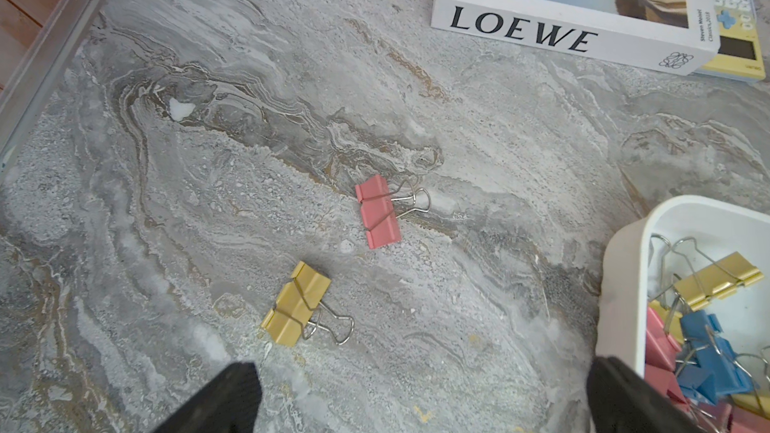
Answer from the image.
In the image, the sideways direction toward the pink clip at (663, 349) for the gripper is right.
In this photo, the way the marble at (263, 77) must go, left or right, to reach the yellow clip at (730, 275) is right.
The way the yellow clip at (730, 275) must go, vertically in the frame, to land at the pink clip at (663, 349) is down.
